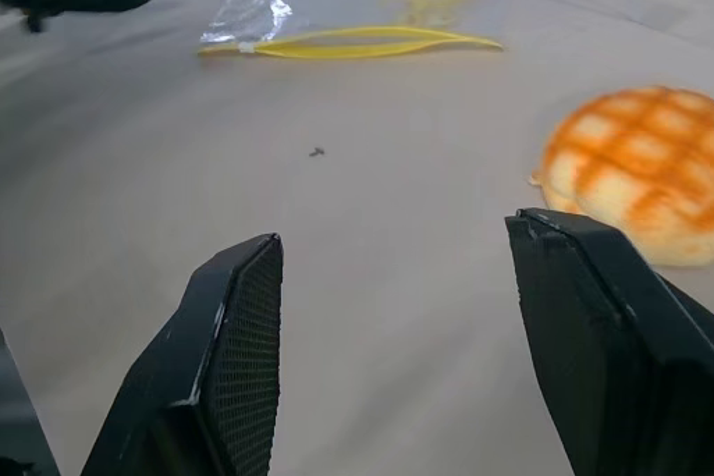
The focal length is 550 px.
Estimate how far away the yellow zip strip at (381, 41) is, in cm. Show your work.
Actual span ≈ 21.5 cm
Edges: (202, 48), (484, 38)
Apparent span = sqrt((484 - 202)^2 + (48 - 38)^2) = 282 px
Distance = focal length * actual span / apparent span = 550 * 21.5 / 282 = 41.9 cm
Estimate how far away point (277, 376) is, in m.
0.089
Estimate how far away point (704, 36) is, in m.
0.341
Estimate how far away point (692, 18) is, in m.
0.357
